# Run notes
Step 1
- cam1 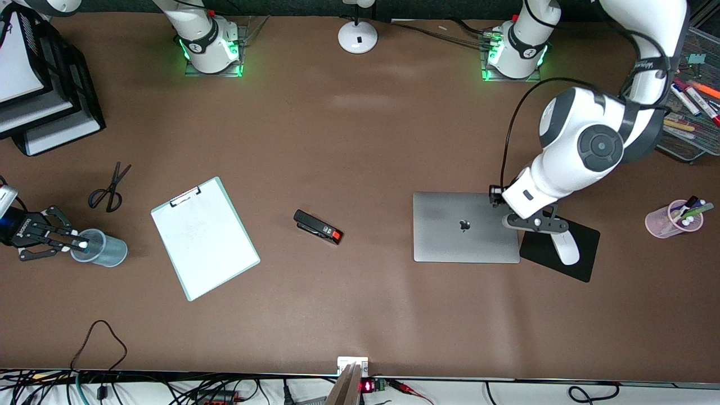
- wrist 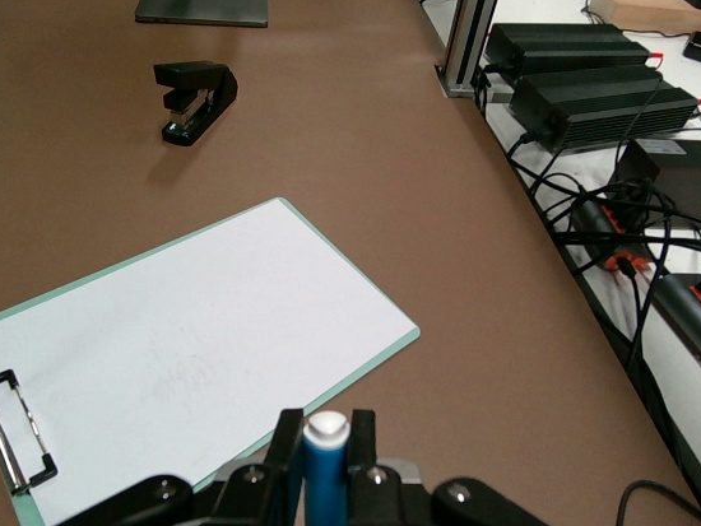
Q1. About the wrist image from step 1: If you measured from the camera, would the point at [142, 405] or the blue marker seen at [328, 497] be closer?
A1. The blue marker seen at [328, 497]

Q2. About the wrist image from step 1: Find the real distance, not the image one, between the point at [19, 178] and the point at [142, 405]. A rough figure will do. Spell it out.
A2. Thirty-two centimetres

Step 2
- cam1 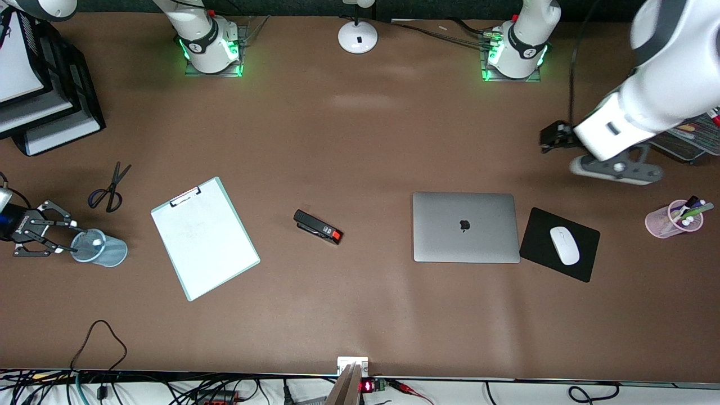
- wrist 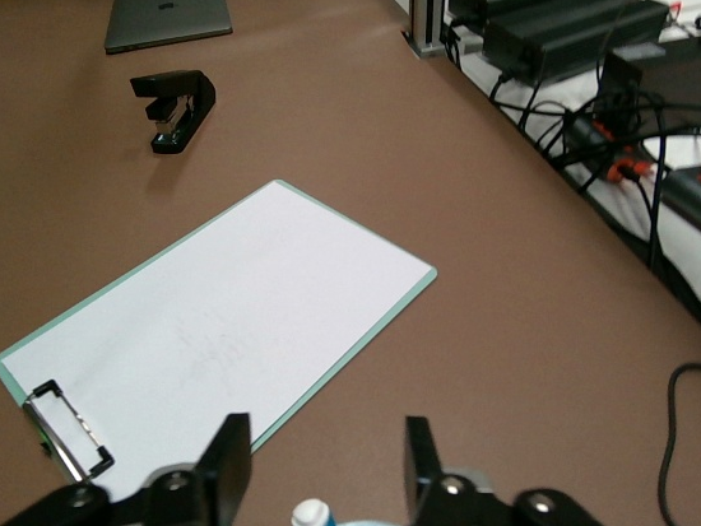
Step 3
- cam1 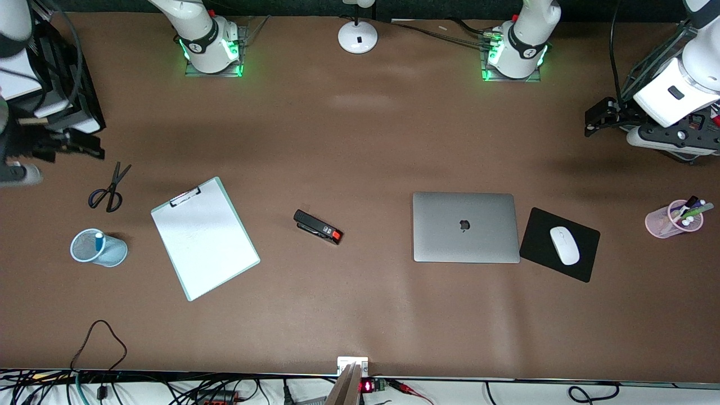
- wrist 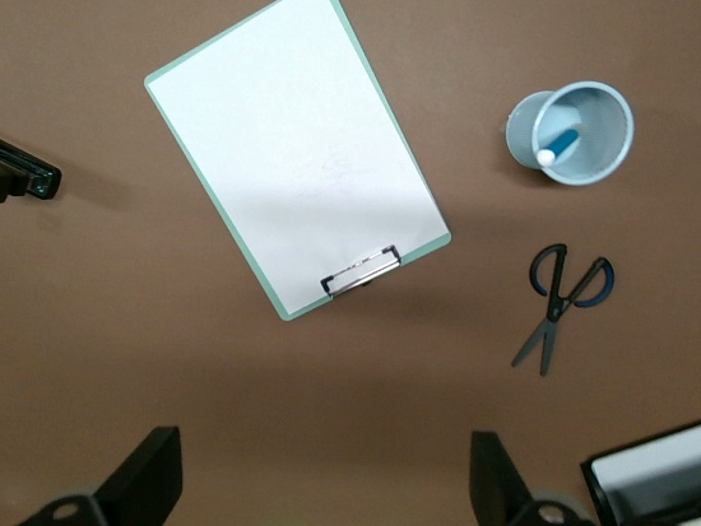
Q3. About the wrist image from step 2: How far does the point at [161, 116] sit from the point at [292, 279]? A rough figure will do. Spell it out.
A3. Twenty-eight centimetres

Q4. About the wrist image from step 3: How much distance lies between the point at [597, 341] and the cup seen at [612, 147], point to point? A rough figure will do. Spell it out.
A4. Twenty-five centimetres

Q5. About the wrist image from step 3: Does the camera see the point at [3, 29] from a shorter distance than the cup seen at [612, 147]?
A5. No

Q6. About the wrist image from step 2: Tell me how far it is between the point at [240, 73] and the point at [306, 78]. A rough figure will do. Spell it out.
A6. Eleven centimetres

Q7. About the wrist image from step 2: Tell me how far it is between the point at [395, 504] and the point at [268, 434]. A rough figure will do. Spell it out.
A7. Ten centimetres

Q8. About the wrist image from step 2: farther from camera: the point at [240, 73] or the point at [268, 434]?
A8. The point at [240, 73]

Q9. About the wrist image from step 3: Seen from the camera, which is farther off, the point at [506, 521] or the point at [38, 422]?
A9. The point at [38, 422]

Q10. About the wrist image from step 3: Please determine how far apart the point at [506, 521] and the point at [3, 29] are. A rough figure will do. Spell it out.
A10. Sixty-five centimetres

